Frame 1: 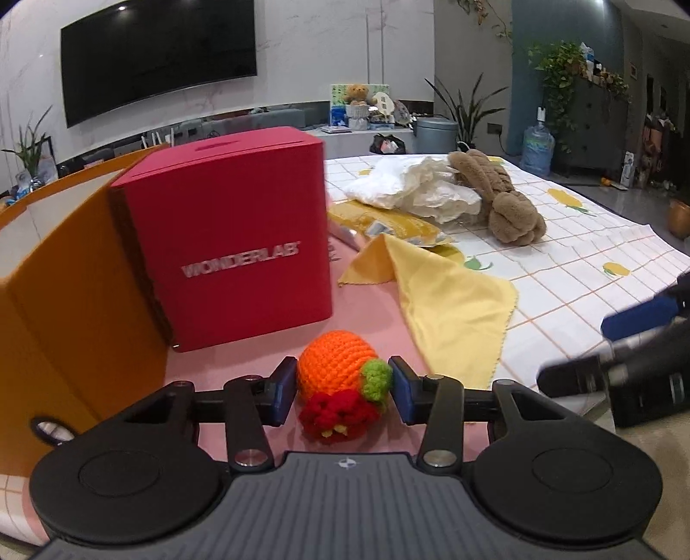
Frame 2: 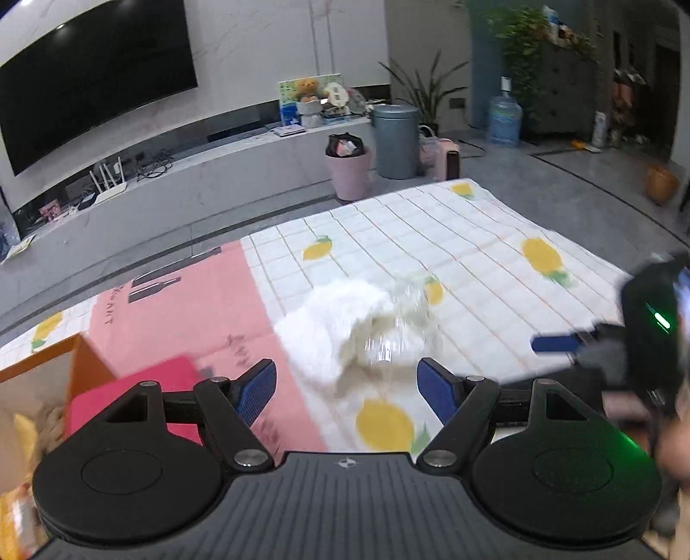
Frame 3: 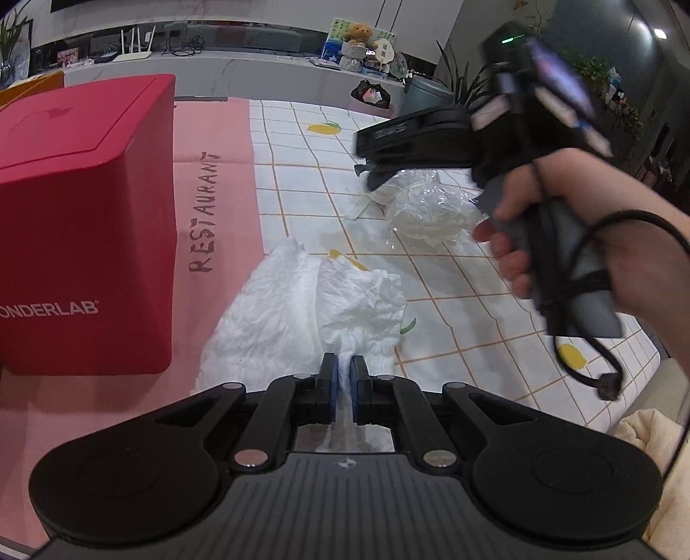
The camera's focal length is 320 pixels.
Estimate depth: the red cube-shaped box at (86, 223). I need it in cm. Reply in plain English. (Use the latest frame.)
Relative to the camera, the red cube-shaped box at (86, 223) sits at a depth of 7.6 cm.
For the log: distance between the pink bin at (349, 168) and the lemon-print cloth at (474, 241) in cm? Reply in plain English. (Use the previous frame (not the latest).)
The segment joining the pink bin at (349, 168) and the lemon-print cloth at (474, 241) has a length of 103.6 cm.
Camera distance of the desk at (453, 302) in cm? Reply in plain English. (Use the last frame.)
The desk at (453, 302) sits 23.1 cm from the camera.
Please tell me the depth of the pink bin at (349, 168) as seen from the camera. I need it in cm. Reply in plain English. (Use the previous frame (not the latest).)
By my estimate, the pink bin at (349, 168) is 135.9 cm from the camera.
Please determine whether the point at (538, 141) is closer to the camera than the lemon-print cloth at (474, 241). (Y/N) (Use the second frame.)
N
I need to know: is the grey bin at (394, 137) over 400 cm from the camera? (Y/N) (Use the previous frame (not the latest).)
N
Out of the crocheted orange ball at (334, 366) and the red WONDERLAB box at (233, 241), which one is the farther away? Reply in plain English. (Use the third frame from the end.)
From the camera's viewpoint, the farther of the crocheted orange ball at (334, 366) and the red WONDERLAB box at (233, 241) is the red WONDERLAB box.
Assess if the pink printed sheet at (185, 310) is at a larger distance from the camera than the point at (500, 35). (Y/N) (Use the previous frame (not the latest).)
N
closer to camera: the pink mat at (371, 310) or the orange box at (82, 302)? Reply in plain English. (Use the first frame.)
The pink mat at (371, 310) and the orange box at (82, 302) differ in depth, and the closer of them is the orange box.
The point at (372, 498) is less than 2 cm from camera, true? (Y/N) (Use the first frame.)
N
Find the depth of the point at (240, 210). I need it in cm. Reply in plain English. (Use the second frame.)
Measured from the camera, the point at (240, 210) is 154.3 cm away.
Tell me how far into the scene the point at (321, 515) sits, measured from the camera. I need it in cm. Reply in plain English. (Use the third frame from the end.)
The point at (321, 515) is at a depth of 4.7 cm.
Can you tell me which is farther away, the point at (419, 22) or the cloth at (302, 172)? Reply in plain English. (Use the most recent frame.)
Of the point at (419, 22) and the cloth at (302, 172), the camera is farther from the point at (419, 22).
